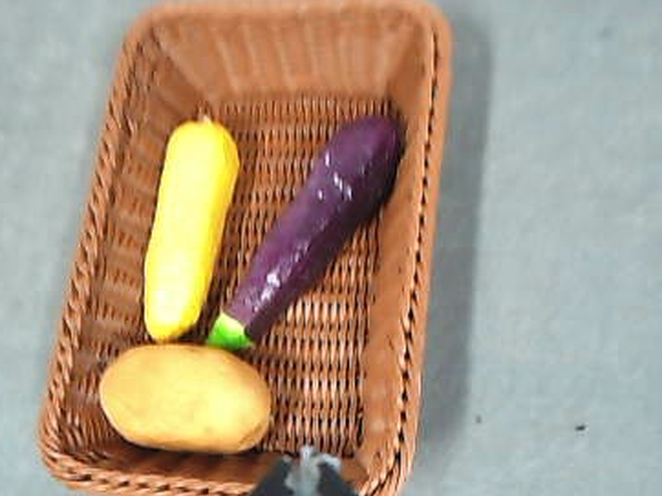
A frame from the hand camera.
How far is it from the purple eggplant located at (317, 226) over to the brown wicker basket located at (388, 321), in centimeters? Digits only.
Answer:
6.7
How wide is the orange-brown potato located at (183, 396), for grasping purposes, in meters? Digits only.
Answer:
0.054
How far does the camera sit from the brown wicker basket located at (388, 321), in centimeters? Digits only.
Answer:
42.7
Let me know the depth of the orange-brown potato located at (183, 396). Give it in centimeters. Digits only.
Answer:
40.7
